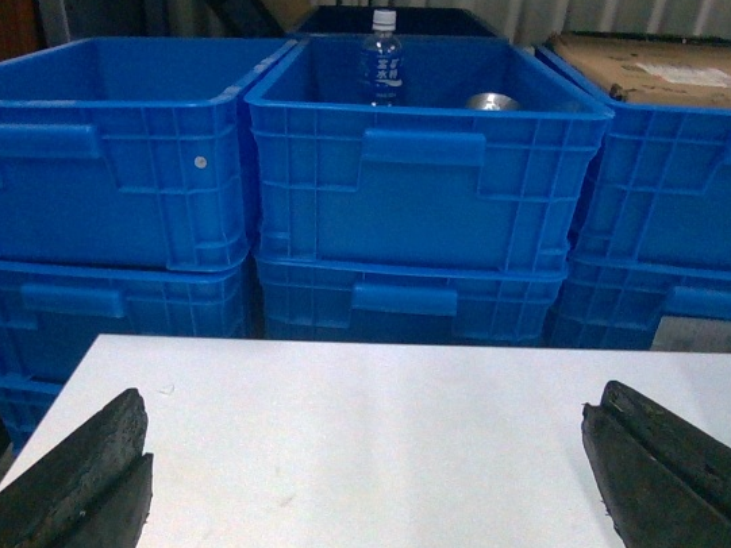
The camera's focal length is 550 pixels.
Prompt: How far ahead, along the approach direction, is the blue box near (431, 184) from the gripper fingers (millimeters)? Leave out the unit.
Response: 390

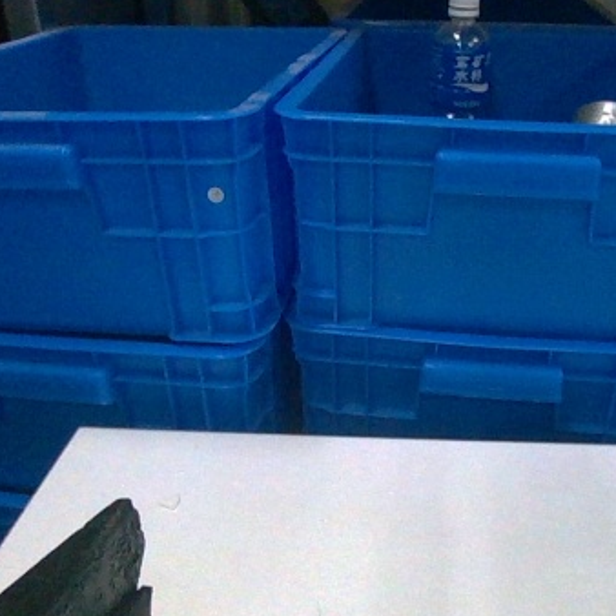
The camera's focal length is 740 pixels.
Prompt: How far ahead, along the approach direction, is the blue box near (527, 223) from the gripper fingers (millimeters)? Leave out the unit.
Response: 389

